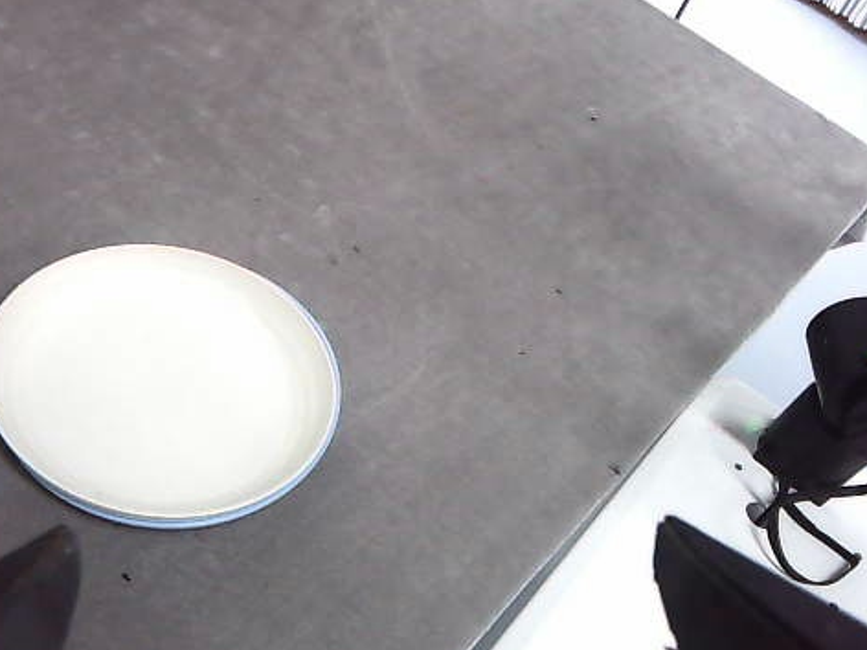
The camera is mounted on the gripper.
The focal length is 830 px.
Prompt: Looking at this frame, should the TCP go left to align with the white plate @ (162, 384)?
Response: Yes

Prompt: how far till the fingertips are even with the white plate
Response: 36.7 cm

